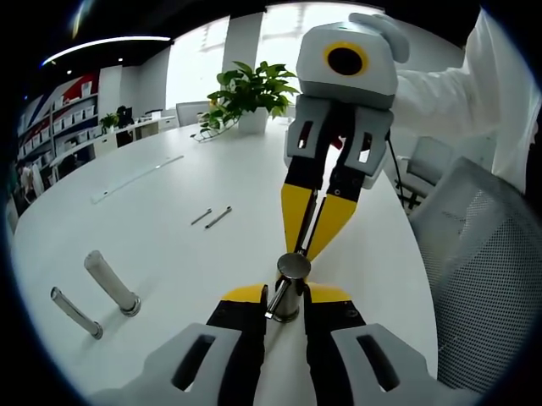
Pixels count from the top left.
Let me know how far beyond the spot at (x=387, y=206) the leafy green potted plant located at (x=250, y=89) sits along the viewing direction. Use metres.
0.323
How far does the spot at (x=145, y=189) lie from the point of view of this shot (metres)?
0.276
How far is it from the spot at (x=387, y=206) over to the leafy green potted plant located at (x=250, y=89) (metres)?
0.682
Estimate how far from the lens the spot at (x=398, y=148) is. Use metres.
1.808
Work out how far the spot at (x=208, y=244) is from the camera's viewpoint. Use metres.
0.189
